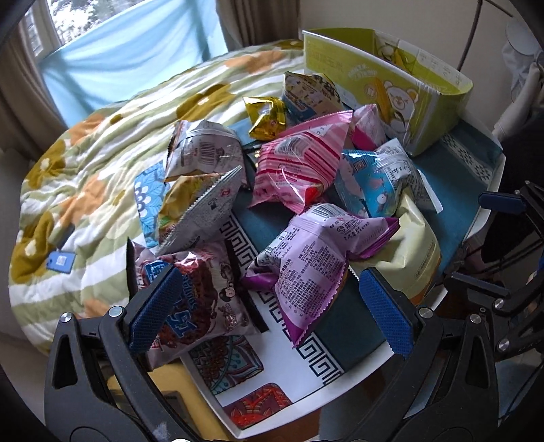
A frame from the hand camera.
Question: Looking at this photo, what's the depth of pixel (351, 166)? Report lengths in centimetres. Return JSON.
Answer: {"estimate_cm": 22.6}

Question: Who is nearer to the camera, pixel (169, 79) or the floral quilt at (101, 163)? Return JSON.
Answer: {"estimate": "floral quilt at (101, 163)"}

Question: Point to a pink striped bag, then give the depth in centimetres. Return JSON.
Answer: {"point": [299, 159], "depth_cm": 20.1}

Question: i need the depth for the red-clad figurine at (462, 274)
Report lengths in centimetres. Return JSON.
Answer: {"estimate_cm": null}

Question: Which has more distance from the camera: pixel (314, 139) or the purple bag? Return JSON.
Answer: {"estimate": "pixel (314, 139)"}

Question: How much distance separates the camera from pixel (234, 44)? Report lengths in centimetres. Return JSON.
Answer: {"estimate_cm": 110.1}

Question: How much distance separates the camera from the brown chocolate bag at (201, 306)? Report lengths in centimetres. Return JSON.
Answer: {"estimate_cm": 16.0}

